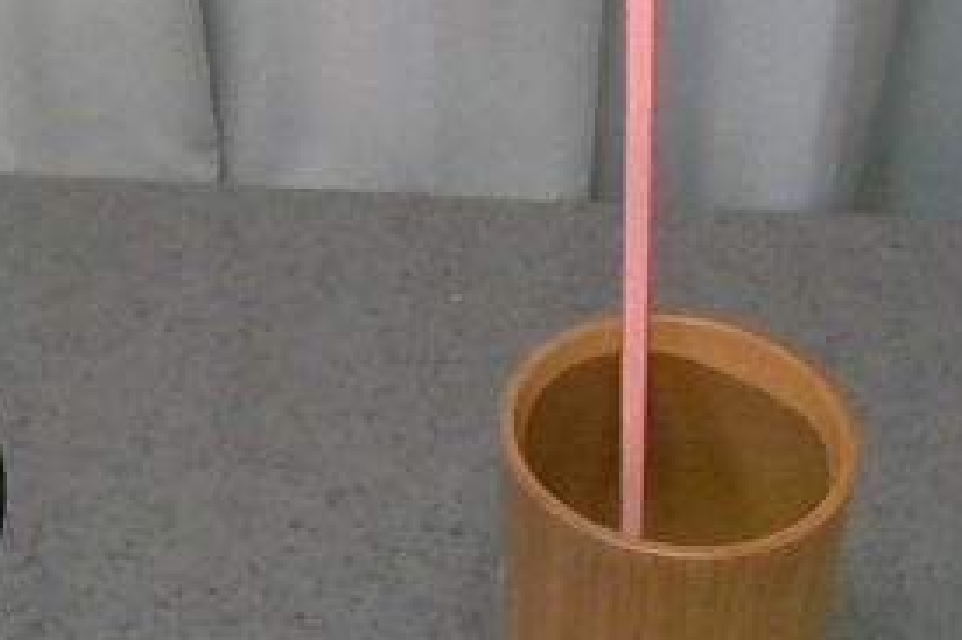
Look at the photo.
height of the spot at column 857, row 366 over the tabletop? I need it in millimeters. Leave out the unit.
0
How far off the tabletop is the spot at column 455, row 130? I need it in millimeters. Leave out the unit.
36
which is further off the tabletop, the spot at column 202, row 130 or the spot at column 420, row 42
spot at column 420, row 42
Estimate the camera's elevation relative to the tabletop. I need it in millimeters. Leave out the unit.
356
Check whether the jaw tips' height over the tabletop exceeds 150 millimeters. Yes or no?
yes
